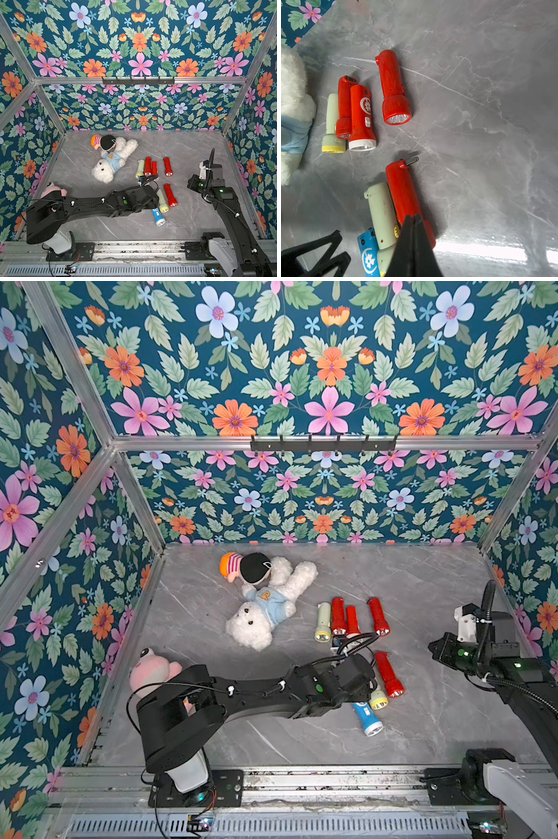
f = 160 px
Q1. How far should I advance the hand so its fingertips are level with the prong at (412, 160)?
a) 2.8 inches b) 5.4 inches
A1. b)

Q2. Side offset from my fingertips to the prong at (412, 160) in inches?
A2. 0.1 inches right.

